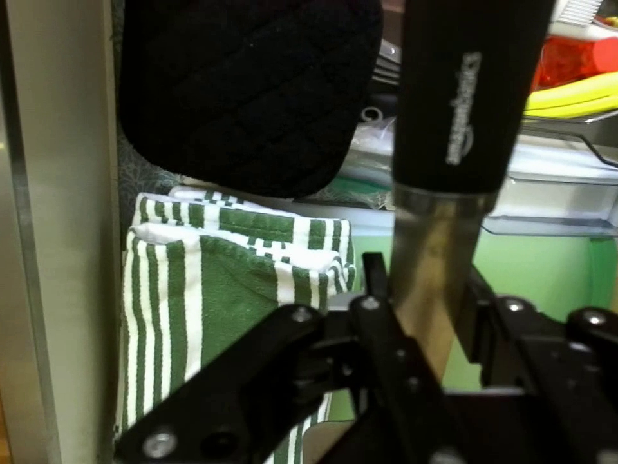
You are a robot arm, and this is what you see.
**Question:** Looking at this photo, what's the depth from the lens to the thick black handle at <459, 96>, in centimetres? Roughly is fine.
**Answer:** roughly 11 cm

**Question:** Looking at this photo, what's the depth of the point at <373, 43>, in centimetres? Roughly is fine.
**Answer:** roughly 31 cm

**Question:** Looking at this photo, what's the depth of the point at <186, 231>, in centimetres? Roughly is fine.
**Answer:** roughly 33 cm

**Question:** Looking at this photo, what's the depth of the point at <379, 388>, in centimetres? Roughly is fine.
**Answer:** roughly 9 cm

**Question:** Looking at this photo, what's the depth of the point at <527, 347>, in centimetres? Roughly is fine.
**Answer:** roughly 10 cm

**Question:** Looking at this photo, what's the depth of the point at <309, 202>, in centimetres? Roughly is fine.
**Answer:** roughly 43 cm

